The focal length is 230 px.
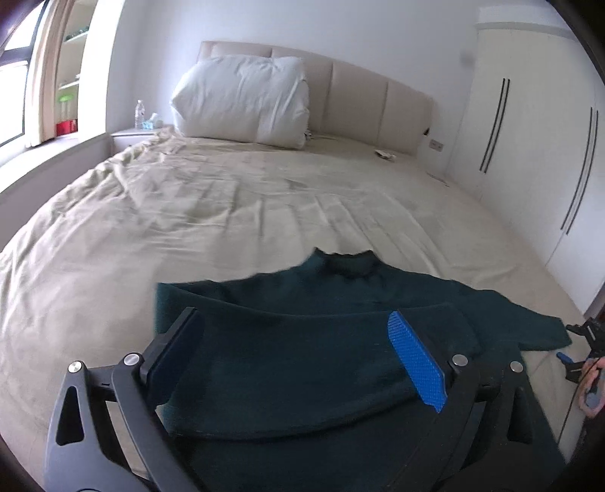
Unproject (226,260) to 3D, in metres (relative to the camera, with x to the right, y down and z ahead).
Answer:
(-0.090, 0.021, 0.297)

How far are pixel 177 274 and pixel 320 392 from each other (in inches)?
8.03

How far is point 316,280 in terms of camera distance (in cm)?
29.2

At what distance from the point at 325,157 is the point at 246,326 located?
0.906m

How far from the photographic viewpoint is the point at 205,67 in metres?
0.734

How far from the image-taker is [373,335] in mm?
229

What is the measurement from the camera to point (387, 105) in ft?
4.820

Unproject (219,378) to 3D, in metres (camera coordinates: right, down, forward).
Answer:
(-0.061, 0.107, 0.158)

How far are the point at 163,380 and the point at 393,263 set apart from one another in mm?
366

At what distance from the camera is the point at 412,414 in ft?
0.502

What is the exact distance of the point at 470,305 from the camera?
287 millimetres

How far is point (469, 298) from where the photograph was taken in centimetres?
29.8

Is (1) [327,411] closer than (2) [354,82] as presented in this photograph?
Yes

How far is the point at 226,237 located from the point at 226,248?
2.9 centimetres

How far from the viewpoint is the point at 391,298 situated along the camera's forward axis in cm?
28.0

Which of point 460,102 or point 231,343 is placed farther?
point 460,102

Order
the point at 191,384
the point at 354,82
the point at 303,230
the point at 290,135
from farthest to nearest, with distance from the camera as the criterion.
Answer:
the point at 354,82
the point at 290,135
the point at 303,230
the point at 191,384

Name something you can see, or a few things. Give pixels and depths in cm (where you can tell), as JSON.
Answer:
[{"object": "dark teal sweater", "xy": [303, 341], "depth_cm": 21.0}, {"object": "padded headboard", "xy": [359, 91], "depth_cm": 139.5}, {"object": "beige bed sheet", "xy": [189, 212], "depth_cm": 37.7}, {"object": "water bottle", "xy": [139, 114]}, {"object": "window ledge", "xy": [45, 159]}, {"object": "white pillow", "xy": [242, 98], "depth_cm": 79.4}]
